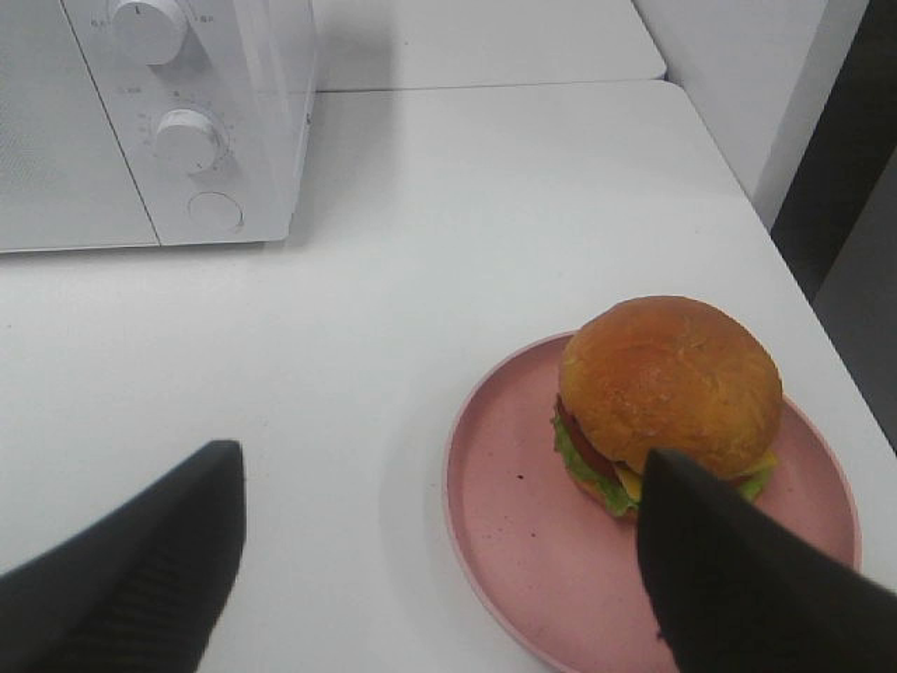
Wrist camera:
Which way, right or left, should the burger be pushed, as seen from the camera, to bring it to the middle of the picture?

Left

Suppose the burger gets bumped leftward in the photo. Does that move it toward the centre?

Yes

